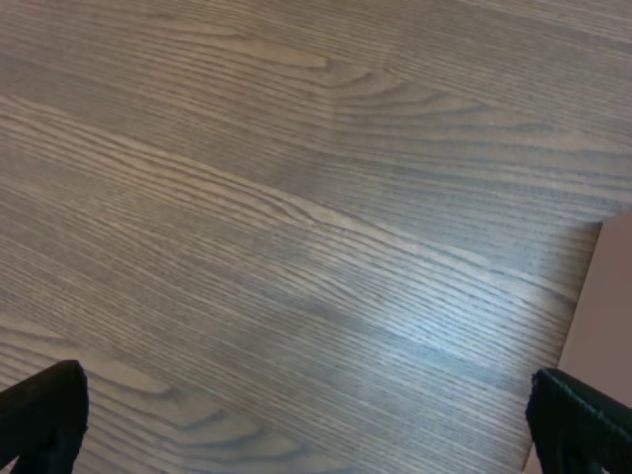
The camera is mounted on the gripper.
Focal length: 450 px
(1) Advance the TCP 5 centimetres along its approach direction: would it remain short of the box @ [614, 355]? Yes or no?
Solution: Yes
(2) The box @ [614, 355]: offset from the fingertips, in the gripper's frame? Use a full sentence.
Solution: Using the gripper's own axes, the move from the fingertips to the box @ [614, 355] is 0.162 metres right, 0.096 metres down and 0.114 metres forward.
